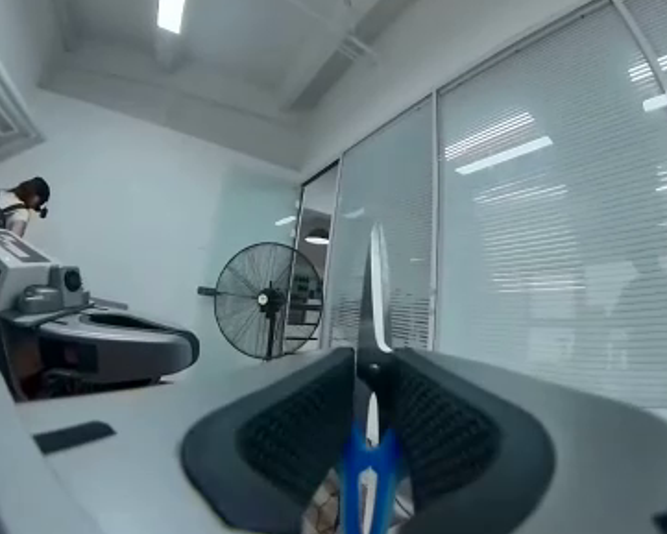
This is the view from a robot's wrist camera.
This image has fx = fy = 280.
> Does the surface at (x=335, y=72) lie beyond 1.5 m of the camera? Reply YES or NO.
YES
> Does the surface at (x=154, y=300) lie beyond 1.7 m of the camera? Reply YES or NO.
YES
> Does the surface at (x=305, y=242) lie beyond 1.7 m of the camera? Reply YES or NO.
YES
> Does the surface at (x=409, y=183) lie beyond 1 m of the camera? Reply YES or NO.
YES
